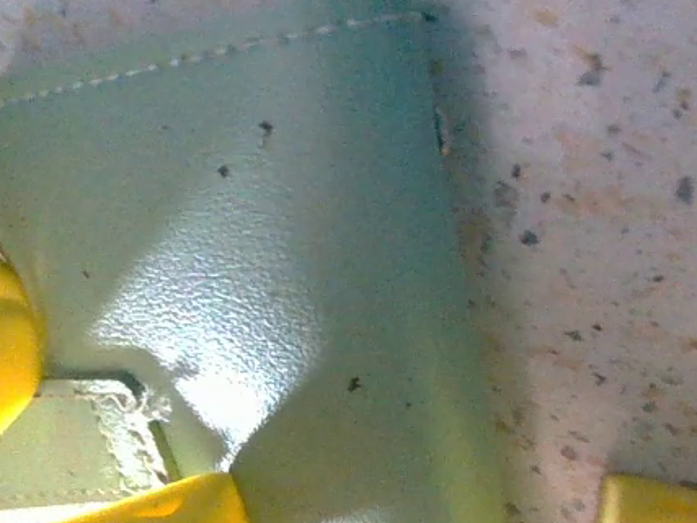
The range from the camera to the point at column 30, row 388 is 0.096 metres.
The z-distance from the camera to the point at column 281, row 116 is 0.068 metres.
Judging by eye, the point at column 268, row 43 is 0.067 metres from the camera.
In this image, the depth of the point at column 686, row 66 is roughly 0.065 metres.
Between the point at column 603, row 157 and the point at column 39, row 291, the one more in the foreground is the point at column 603, row 157.
Measured in 3D, the distance from the point at column 403, row 520 to the point at column 603, row 157 is 0.052 metres.
